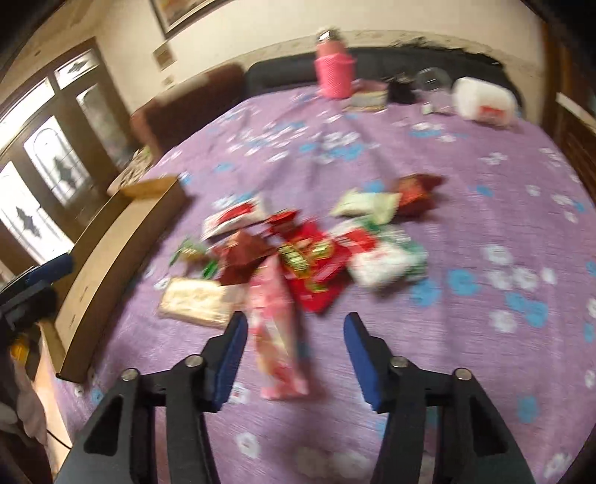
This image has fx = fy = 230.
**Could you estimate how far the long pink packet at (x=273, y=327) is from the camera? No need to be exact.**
13 centimeters.

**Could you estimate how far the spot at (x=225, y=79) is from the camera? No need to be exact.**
128 centimeters.

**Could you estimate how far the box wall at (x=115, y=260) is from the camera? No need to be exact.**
20 centimeters.

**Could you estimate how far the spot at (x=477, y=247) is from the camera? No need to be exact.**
15 centimeters.

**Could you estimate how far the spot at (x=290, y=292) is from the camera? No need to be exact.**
16 centimeters.

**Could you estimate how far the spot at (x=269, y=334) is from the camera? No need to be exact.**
13 centimeters.

